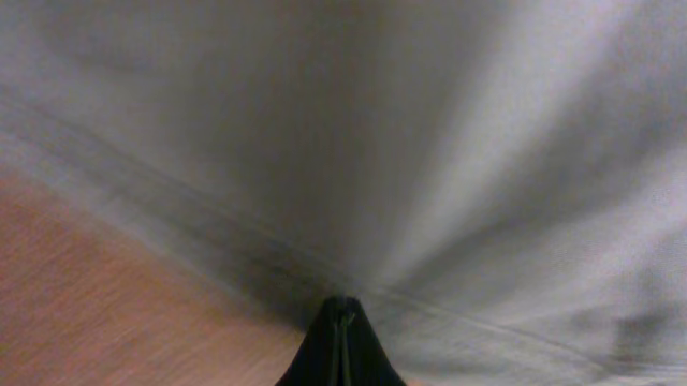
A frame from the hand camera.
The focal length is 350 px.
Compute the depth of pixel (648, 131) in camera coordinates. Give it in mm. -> 107 millimetres
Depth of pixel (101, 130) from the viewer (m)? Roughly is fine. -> 0.11 metres
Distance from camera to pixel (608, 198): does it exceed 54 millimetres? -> yes
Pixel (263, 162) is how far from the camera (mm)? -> 107 millimetres
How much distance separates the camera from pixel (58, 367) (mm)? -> 99 millimetres
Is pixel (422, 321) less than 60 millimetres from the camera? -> no
